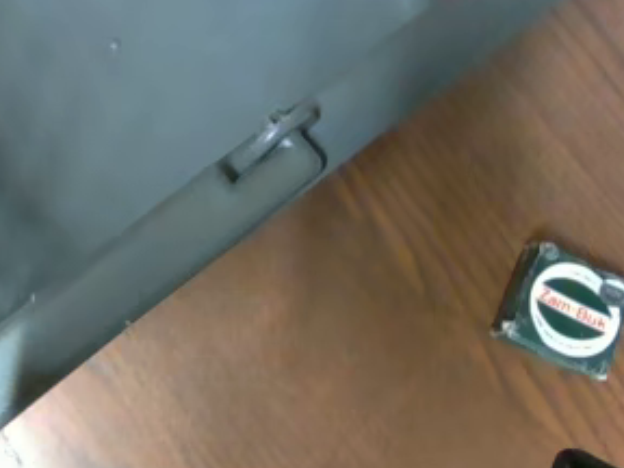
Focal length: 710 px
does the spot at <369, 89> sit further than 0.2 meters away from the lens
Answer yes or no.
no
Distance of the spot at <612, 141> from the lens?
That's 50.0 centimeters.
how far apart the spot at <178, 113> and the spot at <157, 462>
About 20.4 centimeters apart.
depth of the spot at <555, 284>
It's about 44.4 centimeters away.
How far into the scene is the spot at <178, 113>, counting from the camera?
Roughly 41.4 centimeters from the viewpoint.
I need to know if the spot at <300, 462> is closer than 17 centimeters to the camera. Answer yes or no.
no
